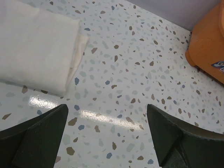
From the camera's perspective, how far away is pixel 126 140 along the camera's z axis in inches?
14.45

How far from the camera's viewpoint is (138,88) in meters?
0.43

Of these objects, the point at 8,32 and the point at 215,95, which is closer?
the point at 8,32

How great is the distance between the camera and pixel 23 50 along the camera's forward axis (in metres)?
0.32

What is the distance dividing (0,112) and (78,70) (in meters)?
0.20

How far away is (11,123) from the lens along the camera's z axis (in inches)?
11.61

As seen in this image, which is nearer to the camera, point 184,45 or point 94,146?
point 94,146

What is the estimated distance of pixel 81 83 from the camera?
377mm

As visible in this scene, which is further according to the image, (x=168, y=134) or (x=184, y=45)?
(x=184, y=45)

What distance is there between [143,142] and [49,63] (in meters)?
0.32

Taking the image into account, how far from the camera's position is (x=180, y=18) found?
61.0cm

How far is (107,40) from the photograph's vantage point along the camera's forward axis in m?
0.45

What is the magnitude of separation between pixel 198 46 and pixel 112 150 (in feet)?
1.53

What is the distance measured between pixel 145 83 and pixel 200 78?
10.47 inches

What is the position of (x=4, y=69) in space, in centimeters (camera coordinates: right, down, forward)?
(-23.8, -3.5, 29.3)

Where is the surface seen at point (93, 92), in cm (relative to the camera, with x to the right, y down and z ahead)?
(-5.7, 2.0, 38.0)

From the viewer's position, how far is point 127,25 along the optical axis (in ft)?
1.66
